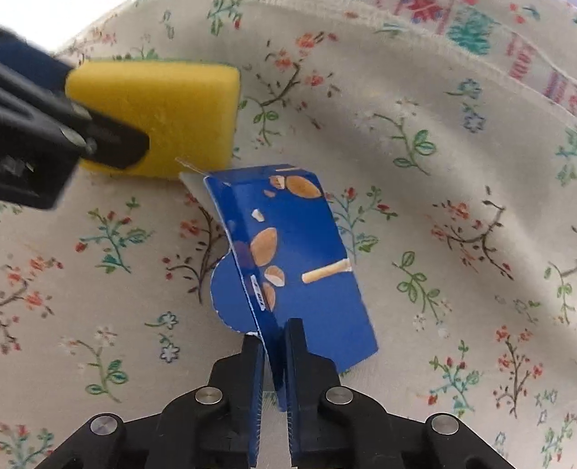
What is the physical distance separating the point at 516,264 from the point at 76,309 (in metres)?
0.218

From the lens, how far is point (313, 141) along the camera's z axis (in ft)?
0.502

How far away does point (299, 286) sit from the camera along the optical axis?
0.362 ft

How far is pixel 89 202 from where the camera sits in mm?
137

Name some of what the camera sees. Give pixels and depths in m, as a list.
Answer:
- blue snack box (298, 259): 0.112 m

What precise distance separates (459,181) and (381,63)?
6.2cm

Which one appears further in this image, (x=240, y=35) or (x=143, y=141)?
(x=240, y=35)

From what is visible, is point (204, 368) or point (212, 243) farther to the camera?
point (212, 243)

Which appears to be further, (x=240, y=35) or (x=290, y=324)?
(x=240, y=35)

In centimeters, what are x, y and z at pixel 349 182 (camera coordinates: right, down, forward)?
(3.4, -2.9, 15.7)

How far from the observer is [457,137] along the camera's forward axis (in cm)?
10.3

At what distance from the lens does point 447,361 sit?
5.46 inches

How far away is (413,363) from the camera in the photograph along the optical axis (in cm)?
13.6

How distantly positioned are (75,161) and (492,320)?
0.231 m

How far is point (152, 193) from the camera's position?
0.148 m

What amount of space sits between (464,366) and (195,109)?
0.200 m

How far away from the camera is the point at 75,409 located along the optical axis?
3.61 inches

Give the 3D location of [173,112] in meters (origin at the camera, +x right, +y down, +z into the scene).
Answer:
(-0.048, -0.052, 0.107)
